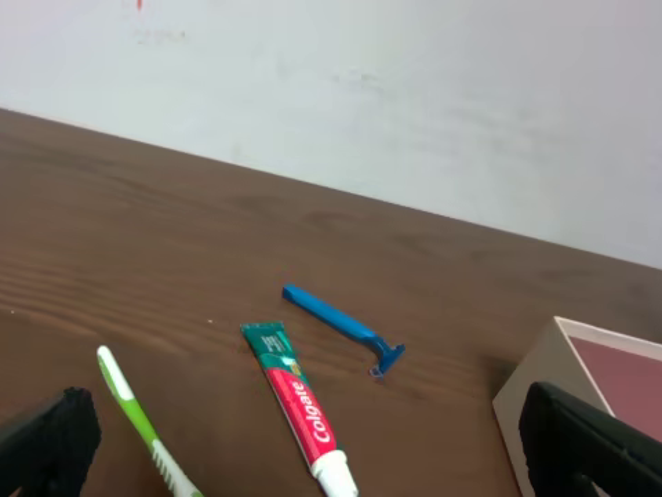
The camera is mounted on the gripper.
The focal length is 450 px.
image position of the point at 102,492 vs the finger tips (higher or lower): lower
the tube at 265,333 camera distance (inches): 13
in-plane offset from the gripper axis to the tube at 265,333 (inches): left: 1, down: 5
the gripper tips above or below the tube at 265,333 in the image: below
